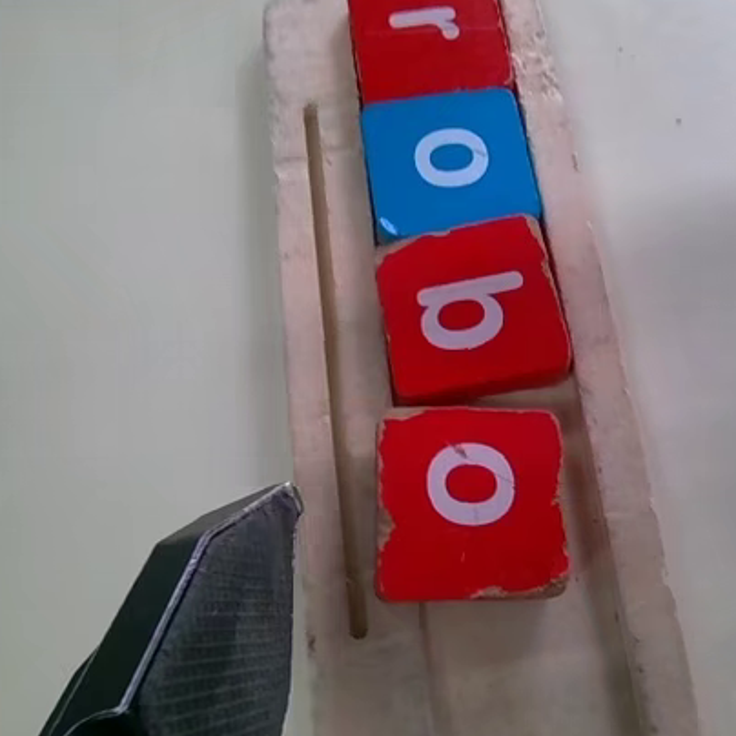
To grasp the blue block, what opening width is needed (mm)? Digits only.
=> 30
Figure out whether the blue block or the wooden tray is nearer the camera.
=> wooden tray
